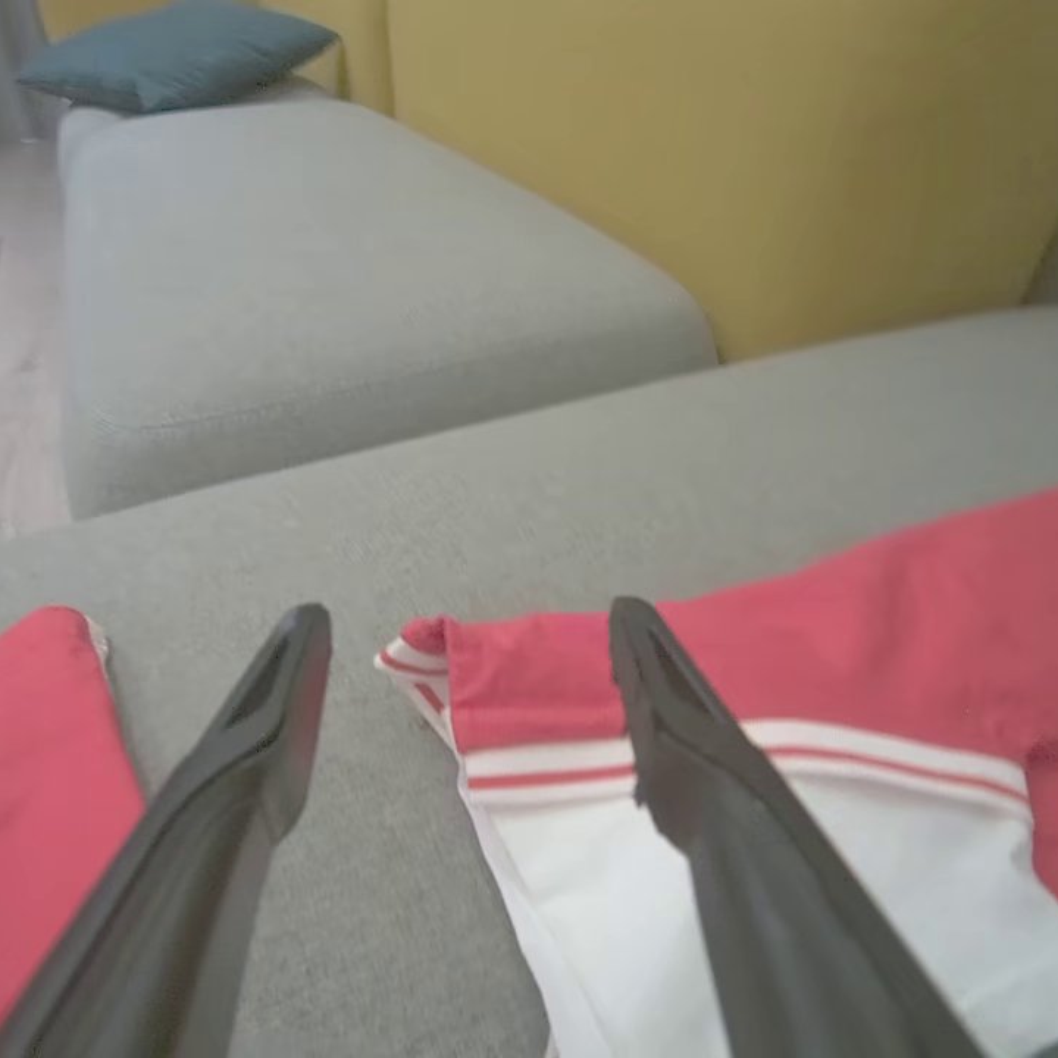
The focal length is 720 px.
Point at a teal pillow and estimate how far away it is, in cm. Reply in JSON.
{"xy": [174, 53], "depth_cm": 129.2}
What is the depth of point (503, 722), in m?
0.205
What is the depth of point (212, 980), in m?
0.065
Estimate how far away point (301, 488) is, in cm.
37.8
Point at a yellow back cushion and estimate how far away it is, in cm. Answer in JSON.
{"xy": [778, 146], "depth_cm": 57.9}
